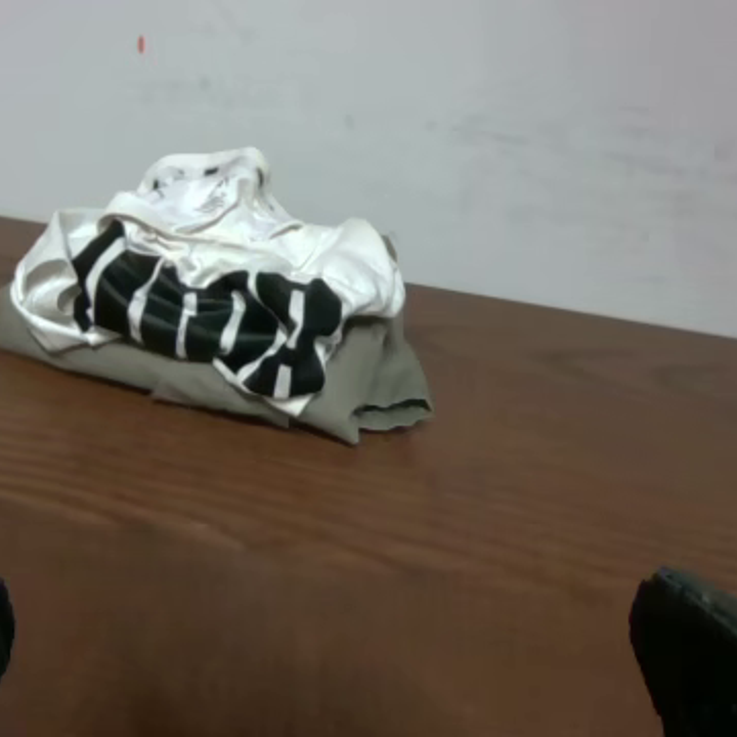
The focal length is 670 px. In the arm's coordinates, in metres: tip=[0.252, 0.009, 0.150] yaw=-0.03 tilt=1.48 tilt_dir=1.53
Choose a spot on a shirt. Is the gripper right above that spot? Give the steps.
Shirt: pixel (203, 287)
Going straight down, the gripper lands: below the picture
Gap right in the picture ≈ -0.057 m
Gap up in the picture ≈ 0.285 m
Picture right, in the arm's axes = (cos(yaw), sin(yaw)) = (cos(-0.03), sin(-0.03)) = (1.000, -0.030)
Picture up, in the arm's axes = (-sin(yaw), cos(yaw)) = (0.030, 1.000)
Move = gap right × picture right + gap up × picture up = -0.057 × (1.000, -0.030) + 0.285 × (0.030, 1.000) = (-0.048, 0.287) m
Goal = tip + move = (0.252, 0.009) + (-0.048, 0.287) = (0.204, 0.296) m
Length of the move = √((-0.048)² + 0.287²) = 0.291 m
Lined up (within 0.02 m)? 0.291 ≥ 0.02, so no
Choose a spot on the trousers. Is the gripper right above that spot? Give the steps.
Trousers: pixel (373, 379)
Going straight down, the gripper lands: below the picture
Gap right in the picture ≈ 0.051 m
Gap up in the picture ≈ 0.282 m
Picture right, in the arm's axes = (cos(yaw), sin(yaw)) = (cos(-0.03), sin(-0.03)) = (1.000, -0.030)
Picture up, in the arm's axes = (-sin(yaw), cos(yaw)) = (0.030, 1.000)
Move = gap right × picture right + gap up × picture up = 0.051 × (1.000, -0.030) + 0.282 × (0.030, 1.000) = (0.059, 0.280) m
Goal = tip + move = (0.252, 0.009) + (0.059, 0.280) = (0.311, 0.289) m
Length of the move = √(0.059² + 0.280²) = 0.286 m
Lined up (within 0.02 m)? 0.286 ≥ 0.02, so no
